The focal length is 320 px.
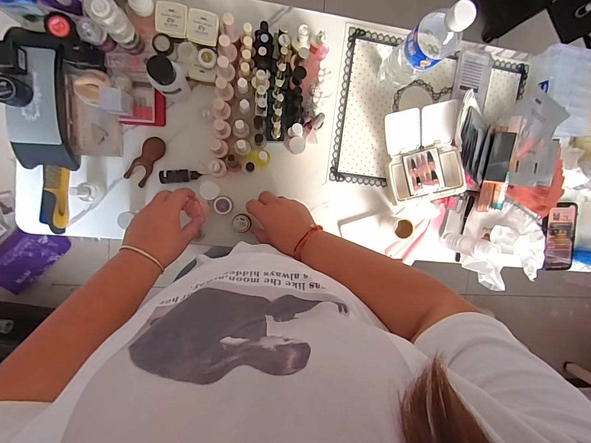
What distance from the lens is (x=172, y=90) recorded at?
0.510m

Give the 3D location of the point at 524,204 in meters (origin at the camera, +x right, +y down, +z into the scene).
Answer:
(0.473, -0.036, 0.651)

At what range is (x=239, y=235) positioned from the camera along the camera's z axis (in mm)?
595

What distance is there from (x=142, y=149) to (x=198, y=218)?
164mm

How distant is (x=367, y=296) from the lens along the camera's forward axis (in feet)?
1.382

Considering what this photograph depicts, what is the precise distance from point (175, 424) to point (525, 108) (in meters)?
0.762

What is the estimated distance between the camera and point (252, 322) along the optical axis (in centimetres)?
27.3

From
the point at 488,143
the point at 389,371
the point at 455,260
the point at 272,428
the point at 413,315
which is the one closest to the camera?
the point at 272,428

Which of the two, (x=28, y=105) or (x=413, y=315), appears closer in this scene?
(x=413, y=315)

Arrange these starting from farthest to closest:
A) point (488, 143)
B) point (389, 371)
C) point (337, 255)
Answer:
point (488, 143) > point (337, 255) > point (389, 371)

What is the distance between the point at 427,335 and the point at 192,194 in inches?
16.19

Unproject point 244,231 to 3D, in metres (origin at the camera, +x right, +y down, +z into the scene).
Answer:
(-0.092, 0.019, 0.594)

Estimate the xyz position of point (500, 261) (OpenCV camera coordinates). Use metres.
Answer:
(0.439, 0.086, 0.677)

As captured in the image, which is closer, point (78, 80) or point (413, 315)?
point (413, 315)

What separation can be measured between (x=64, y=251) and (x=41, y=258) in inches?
2.92

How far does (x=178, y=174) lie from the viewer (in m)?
0.580

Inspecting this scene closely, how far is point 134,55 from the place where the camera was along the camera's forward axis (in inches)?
21.14

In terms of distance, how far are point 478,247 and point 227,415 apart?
52.0 centimetres

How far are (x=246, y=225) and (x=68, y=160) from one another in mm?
303

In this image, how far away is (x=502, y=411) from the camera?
19.8cm

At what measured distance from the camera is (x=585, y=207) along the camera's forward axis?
687 millimetres

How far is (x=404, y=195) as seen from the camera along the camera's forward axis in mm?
613

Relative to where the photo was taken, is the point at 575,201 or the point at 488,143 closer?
the point at 488,143
